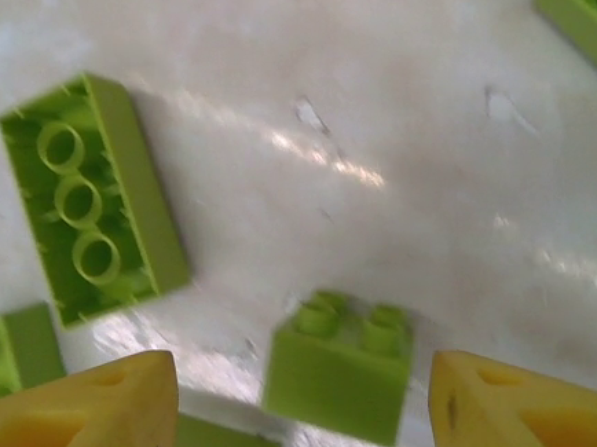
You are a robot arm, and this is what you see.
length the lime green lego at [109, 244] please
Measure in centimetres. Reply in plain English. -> It measures roughly 6cm.
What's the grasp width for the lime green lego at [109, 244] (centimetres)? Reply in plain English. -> 4cm or so.
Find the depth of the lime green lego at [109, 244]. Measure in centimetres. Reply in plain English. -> 15cm or so.
